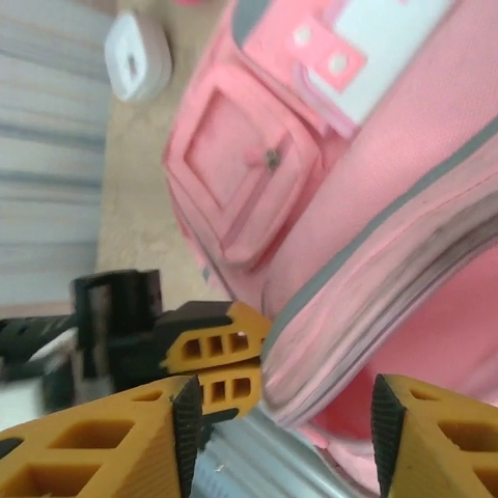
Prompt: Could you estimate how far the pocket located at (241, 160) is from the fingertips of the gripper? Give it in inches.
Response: 8.6 inches.

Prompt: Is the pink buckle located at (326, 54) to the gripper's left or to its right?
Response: Right.

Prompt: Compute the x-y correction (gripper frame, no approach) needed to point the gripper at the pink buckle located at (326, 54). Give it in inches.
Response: 0.9 inches right, then 2.6 inches up.

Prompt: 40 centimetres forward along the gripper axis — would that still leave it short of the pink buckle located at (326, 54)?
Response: No.

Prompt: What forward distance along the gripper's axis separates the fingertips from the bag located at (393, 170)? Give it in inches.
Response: 5.0 inches.

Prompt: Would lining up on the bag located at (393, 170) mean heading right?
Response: Yes.

